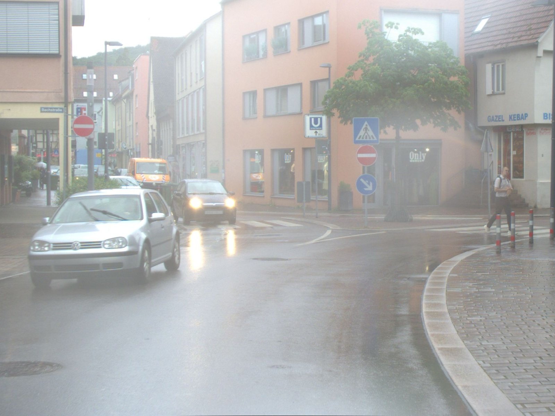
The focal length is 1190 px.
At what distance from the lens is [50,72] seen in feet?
113

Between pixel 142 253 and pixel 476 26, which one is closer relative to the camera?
pixel 142 253

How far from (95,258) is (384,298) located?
17187mm

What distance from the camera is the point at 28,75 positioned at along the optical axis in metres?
34.4

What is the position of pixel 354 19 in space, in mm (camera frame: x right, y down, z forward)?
(3175, -7721, 49036)

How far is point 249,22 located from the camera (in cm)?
6011

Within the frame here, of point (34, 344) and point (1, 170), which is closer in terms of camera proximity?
point (34, 344)

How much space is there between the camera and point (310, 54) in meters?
52.7

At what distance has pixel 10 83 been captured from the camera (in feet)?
113

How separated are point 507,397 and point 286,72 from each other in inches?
1861

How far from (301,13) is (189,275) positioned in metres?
34.7

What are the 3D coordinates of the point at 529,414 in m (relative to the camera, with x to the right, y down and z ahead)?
(1.70, 1.39, 8.03)

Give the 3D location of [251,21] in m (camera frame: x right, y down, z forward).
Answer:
(-1.31, -9.33, 59.69)

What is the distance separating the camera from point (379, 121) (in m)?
33.1

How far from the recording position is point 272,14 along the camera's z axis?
187 ft

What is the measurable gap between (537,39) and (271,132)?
14384mm

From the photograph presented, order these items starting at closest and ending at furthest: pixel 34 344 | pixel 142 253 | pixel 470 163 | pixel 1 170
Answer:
1. pixel 34 344
2. pixel 142 253
3. pixel 1 170
4. pixel 470 163

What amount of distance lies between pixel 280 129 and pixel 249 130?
435 centimetres

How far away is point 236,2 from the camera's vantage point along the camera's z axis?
61.5 meters

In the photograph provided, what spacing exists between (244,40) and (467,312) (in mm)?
48026

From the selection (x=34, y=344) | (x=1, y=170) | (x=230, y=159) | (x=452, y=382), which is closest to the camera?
(x=452, y=382)

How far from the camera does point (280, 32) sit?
56067mm

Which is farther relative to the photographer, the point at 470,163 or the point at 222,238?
the point at 470,163
